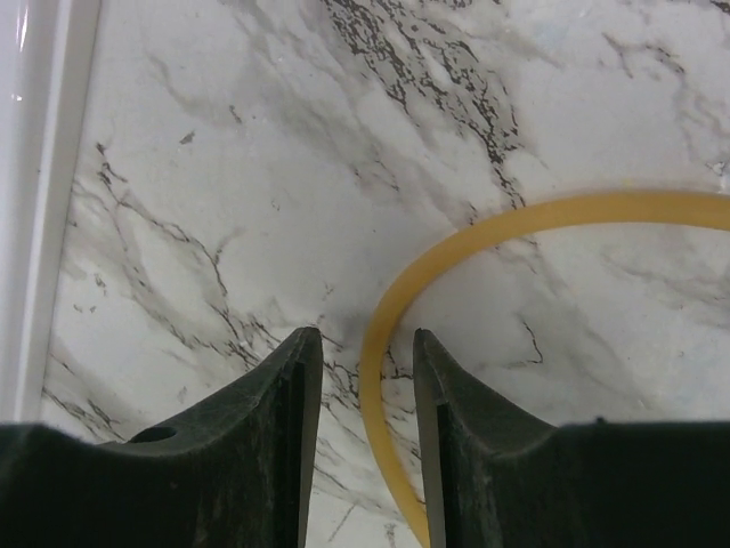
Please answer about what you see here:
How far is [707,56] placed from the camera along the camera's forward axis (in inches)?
4.13

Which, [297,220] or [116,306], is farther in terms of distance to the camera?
[116,306]

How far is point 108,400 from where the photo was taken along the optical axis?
21.9 centimetres

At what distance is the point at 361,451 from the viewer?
0.18m

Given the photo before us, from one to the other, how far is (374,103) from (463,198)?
3.5 centimetres

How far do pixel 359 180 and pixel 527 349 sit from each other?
7.0 centimetres

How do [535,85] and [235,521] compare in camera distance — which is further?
[535,85]

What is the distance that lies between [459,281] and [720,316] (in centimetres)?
6.8

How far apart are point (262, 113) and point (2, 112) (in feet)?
0.29

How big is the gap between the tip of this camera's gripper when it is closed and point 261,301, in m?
0.04

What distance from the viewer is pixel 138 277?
18.6 cm

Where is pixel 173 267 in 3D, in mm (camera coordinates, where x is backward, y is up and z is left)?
(-178, 2, 68)

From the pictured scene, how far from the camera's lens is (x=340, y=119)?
138 millimetres

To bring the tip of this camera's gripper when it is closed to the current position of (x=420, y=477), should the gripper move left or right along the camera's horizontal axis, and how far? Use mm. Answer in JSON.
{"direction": "right", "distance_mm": 20}

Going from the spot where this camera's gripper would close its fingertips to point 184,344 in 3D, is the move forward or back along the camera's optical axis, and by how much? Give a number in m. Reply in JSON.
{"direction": "forward", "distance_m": 0.042}

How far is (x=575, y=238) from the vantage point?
0.13 m

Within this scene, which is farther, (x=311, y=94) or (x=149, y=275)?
(x=149, y=275)

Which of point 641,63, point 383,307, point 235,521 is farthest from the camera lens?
point 383,307

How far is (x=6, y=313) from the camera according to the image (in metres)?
0.20

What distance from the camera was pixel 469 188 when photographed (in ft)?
0.44

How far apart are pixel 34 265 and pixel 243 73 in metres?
0.12

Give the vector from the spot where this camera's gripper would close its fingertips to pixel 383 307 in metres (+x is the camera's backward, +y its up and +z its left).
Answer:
(-0.006, 0.009, -0.005)

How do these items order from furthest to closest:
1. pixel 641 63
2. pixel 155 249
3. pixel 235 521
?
pixel 155 249
pixel 641 63
pixel 235 521

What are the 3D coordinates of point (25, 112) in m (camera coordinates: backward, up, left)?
(-0.160, 0.051, 0.108)

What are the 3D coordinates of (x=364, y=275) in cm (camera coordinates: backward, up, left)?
(-15.4, -0.1, 0.0)

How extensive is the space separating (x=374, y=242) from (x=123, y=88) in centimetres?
9.3

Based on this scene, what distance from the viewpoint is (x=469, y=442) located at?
2.60 inches
